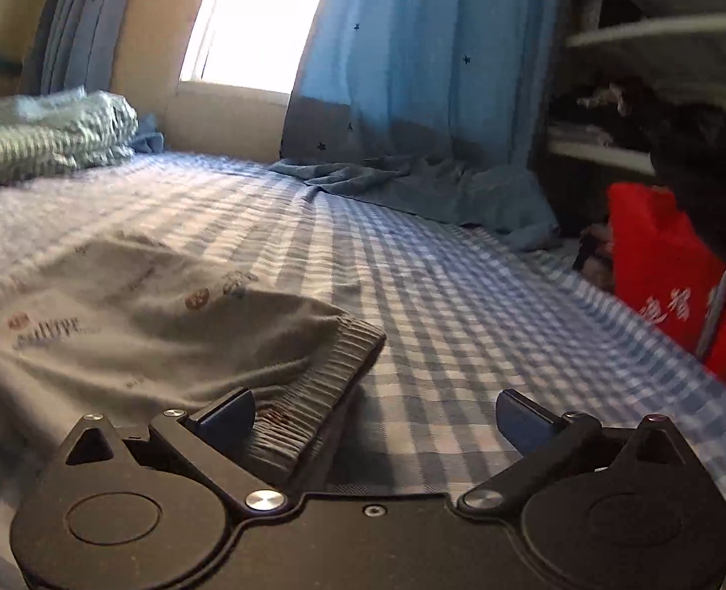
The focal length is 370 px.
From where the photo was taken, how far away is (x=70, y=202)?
473mm

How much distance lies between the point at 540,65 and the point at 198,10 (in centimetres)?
133.1

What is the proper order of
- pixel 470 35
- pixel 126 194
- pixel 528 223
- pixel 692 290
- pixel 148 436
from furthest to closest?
pixel 470 35 > pixel 528 223 > pixel 126 194 > pixel 692 290 > pixel 148 436

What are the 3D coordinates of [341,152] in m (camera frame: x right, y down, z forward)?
(-0.084, -0.545, 1.360)

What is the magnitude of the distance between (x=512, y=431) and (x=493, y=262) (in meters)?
0.619

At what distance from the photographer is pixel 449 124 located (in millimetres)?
1308

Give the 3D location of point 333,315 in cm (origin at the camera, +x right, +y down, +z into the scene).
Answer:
(-1.7, 1.2, 22.0)

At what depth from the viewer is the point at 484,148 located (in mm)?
1344

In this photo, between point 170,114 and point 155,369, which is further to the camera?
point 170,114

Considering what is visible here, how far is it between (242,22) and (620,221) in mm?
1476

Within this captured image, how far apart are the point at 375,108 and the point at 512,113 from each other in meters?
0.532

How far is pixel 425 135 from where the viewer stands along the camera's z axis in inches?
52.62

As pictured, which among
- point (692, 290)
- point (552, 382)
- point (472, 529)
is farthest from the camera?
point (692, 290)

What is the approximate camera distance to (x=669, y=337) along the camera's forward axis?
430 mm

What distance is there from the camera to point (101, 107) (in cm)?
72.3

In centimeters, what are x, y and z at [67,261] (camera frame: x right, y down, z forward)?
(-24.0, -2.8, 23.2)

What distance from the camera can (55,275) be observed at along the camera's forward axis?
225 millimetres

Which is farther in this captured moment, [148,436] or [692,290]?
[692,290]

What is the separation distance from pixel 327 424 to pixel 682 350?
0.539 m

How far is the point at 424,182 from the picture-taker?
47.84 inches

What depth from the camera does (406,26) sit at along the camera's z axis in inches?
45.54

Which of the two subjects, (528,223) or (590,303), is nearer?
(590,303)

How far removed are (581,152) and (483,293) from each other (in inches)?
35.73
